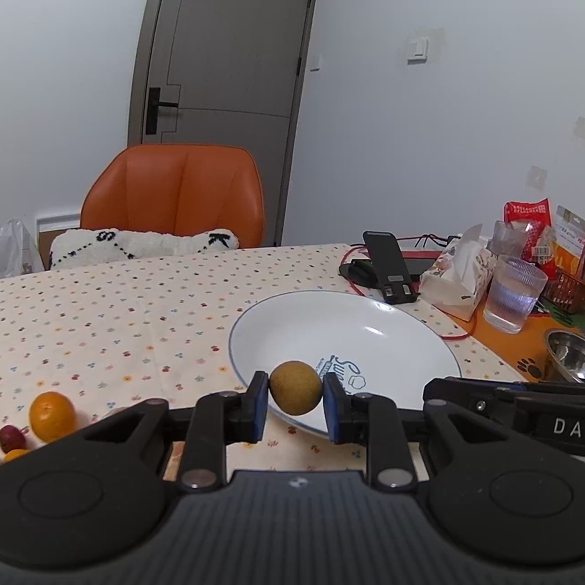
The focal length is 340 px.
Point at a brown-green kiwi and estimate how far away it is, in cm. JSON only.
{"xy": [296, 390], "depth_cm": 14.4}
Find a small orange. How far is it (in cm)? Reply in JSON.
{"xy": [51, 413], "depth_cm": 17.5}
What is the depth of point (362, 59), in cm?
113.4
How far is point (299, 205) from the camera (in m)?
1.75
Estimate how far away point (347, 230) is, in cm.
142.8
